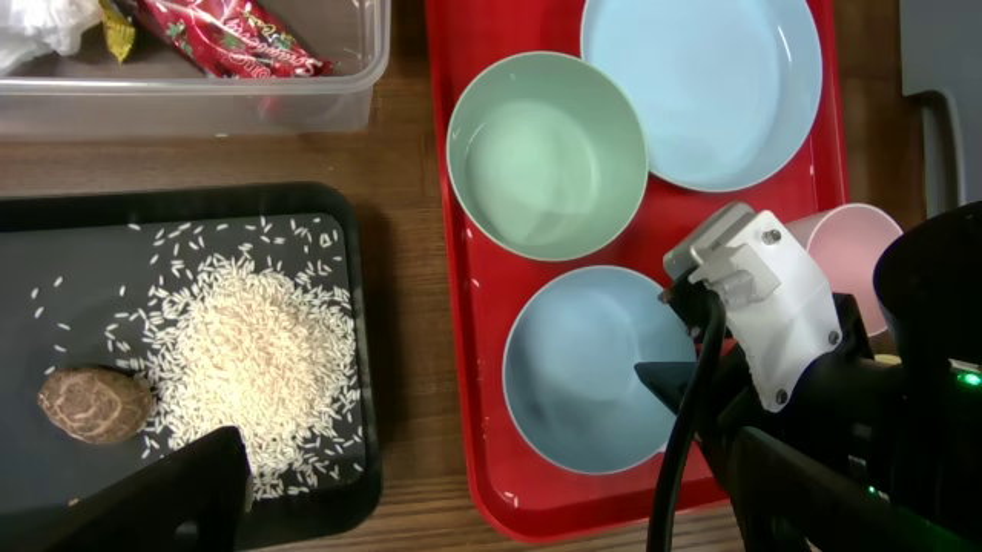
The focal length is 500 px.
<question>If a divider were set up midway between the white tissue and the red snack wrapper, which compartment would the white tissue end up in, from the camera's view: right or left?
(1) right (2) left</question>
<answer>2</answer>
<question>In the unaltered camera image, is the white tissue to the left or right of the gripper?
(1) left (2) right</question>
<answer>1</answer>
